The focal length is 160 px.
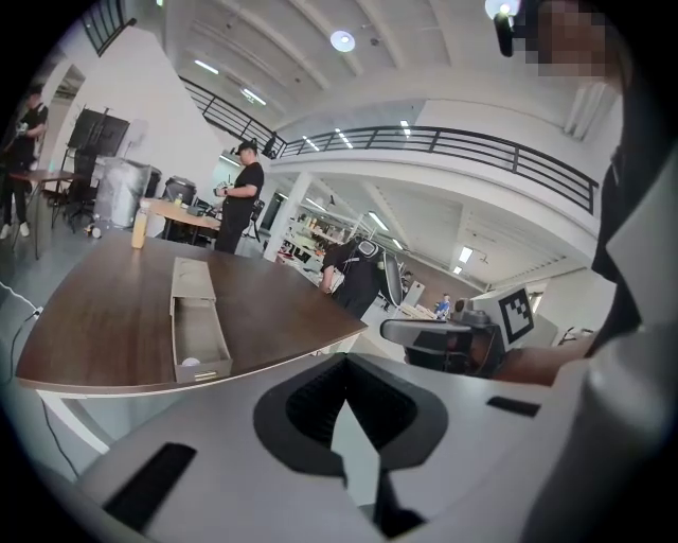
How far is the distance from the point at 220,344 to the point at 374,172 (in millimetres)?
2782

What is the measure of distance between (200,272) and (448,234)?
4503 millimetres

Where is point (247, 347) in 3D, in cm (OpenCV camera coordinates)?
(-24.8, 19.5, 36.3)

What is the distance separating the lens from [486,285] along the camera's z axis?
448.6 cm

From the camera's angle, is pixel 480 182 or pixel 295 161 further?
pixel 295 161

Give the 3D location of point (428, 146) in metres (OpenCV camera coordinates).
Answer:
(1.399, -2.049, 2.012)

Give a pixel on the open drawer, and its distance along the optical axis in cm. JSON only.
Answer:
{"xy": [200, 337], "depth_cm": 29.7}

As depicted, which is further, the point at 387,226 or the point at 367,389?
the point at 387,226

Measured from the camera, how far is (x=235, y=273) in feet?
2.280

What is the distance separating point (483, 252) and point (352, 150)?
334.9 cm

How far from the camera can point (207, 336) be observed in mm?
312

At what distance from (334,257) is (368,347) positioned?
1740mm

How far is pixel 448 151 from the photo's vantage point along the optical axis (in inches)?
71.55

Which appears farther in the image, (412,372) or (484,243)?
(484,243)

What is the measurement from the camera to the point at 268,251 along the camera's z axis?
3548mm

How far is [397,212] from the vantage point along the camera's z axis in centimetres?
394.3

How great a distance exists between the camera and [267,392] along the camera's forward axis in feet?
0.197

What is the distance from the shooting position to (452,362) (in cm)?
14.9
